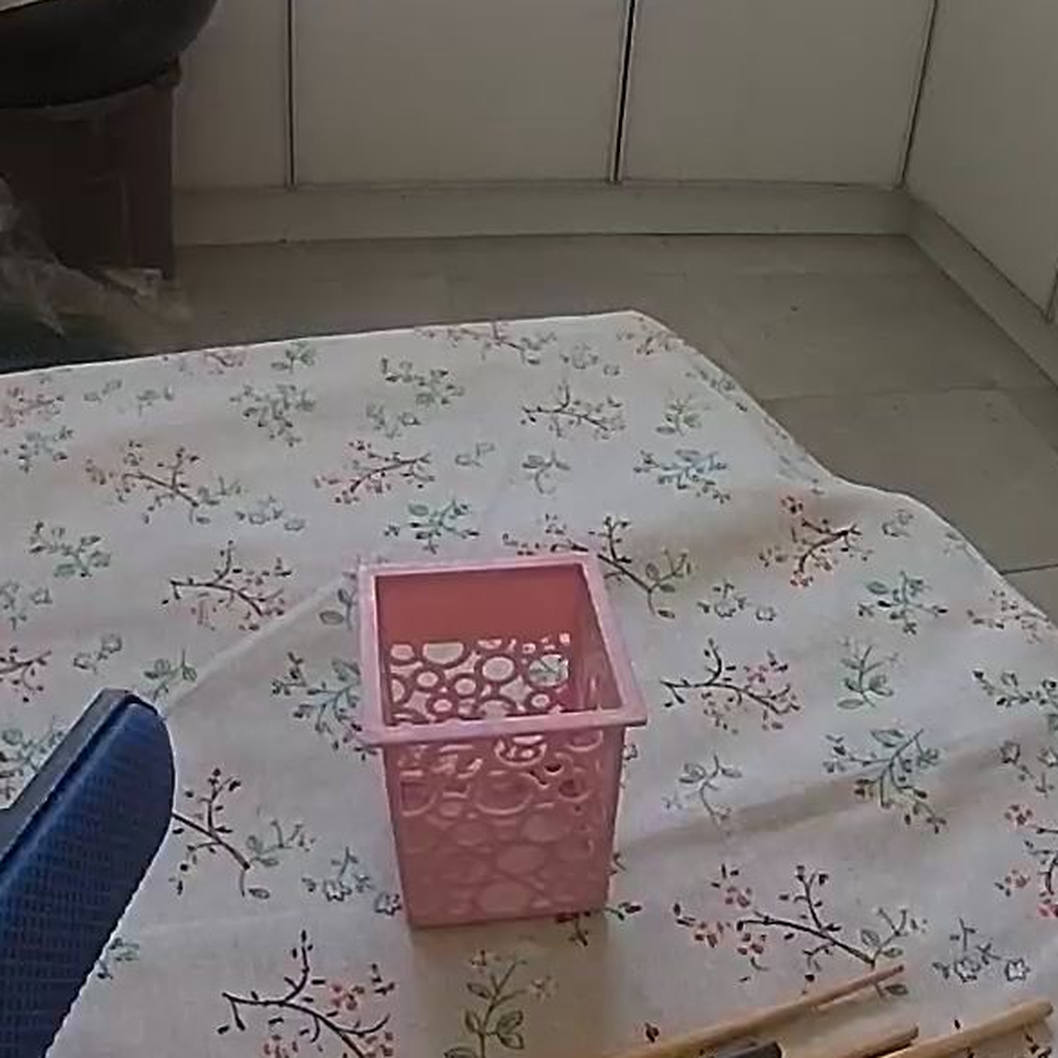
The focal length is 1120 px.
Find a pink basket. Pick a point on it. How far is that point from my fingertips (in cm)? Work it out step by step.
Where the fingertips would meet: at (627, 684), depth ≈ 13.1 cm
Pink basket: at (496, 677), depth ≈ 34.9 cm
Forward = object depth − fingertip depth = 34.9 − 13.1 = 21.8 cm
Right of the fingertips ≈ -4.3 cm
Down from the fingertips ≈ 5.6 cm
Total distance = √(forward² + right² + down²) = √(21.8² + (-4.3)² + 5.6²) = 22.9 cm
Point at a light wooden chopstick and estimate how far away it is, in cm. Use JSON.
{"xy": [787, 1011], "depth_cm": 31.1}
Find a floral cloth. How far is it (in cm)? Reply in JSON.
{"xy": [847, 782], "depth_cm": 39.6}
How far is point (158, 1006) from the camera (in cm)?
28.9
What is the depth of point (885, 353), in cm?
125.6
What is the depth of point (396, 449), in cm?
55.3
